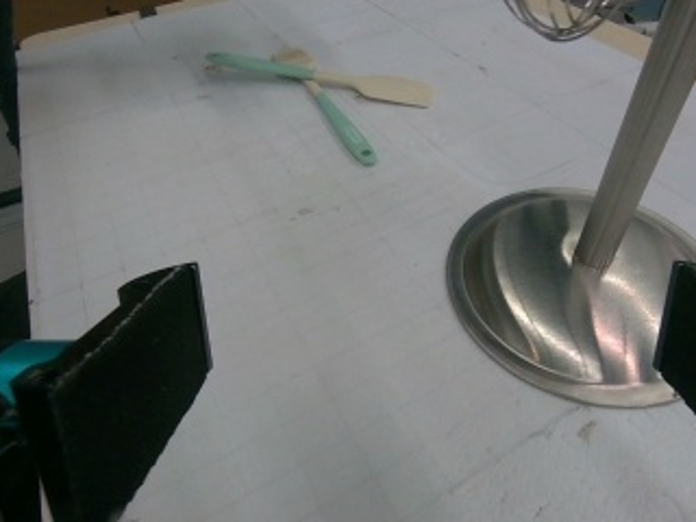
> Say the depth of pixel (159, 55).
19.2 in
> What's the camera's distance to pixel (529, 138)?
13.3 in
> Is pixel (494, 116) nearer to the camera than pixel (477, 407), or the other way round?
pixel (477, 407)
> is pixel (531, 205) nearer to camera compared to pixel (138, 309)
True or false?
false
